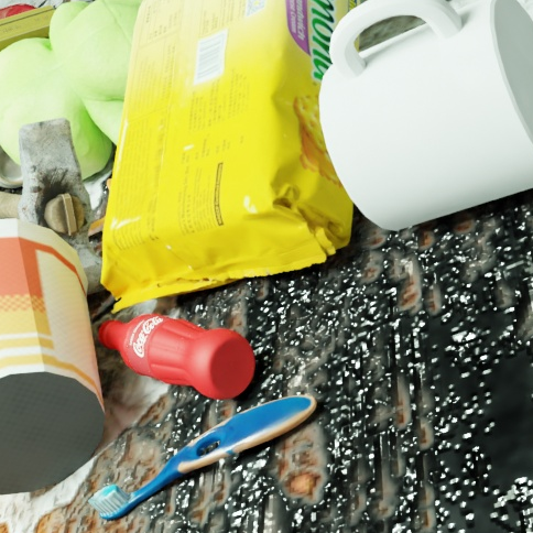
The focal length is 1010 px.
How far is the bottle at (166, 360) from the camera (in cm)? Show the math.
Endpoints: (101, 324), (254, 374)
Physical span ~ 9.0 cm
Span in pixels = sqrt((254 - 101)**2 + (374 - 324)**2) = 161 px
Distance from the camera = focal length * physical span / span in pixels = 1010 * 9.0 / 161 = 56.5 cm
